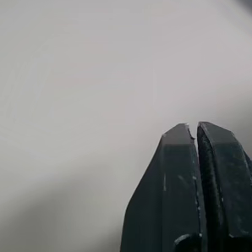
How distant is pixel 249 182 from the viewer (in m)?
0.07

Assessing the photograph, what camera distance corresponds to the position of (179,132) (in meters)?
0.09

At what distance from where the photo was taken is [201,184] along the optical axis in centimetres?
7.6

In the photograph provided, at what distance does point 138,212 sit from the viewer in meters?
0.07

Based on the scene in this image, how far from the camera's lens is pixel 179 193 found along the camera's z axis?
0.07 m

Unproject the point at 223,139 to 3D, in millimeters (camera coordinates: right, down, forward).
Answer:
(24, 3, 79)

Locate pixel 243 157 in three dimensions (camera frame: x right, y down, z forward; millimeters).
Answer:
(26, 7, 73)

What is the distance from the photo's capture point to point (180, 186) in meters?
0.07

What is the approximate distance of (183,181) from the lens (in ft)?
0.22

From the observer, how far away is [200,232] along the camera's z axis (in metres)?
0.06

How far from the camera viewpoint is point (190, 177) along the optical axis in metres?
0.07

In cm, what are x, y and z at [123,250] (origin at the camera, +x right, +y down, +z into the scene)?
(0.0, 2.2, 6.0)
